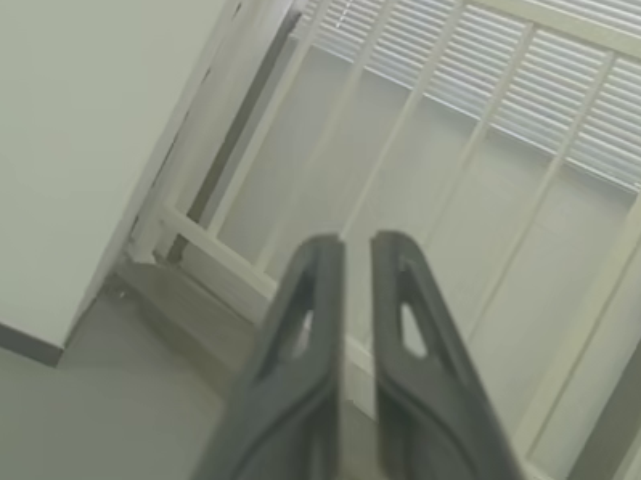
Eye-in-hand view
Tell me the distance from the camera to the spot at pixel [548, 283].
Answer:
approx. 5.0 feet
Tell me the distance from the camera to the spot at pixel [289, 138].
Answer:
approx. 6.6 feet
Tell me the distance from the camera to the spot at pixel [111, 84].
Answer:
approx. 5.2 feet
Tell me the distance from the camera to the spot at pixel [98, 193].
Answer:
approx. 5.4 feet
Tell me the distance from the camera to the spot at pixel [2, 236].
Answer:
approx. 5.3 feet
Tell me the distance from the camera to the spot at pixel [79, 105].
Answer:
approx. 5.2 feet
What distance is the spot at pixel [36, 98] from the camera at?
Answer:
approx. 5.1 feet
